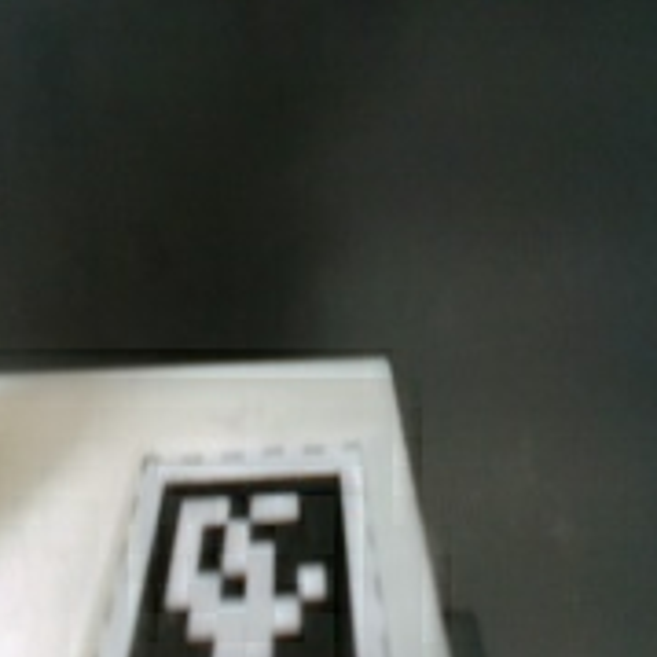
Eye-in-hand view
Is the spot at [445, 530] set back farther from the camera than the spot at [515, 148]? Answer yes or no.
yes
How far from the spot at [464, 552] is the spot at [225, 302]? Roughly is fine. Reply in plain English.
Between the spot at [225, 302] and the spot at [464, 552], the distance is 69 mm.
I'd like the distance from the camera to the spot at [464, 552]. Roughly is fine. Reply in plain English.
The z-distance from the camera to the spot at [464, 552] is 146 mm.
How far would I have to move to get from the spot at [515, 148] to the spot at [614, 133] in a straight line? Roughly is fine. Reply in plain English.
The 3D distance between the spot at [515, 148] and the spot at [614, 133] comes to 21 mm.
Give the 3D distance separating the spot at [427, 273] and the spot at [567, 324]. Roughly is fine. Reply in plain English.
Going straight from the spot at [427, 273] to the spot at [567, 324] covers 33 mm.
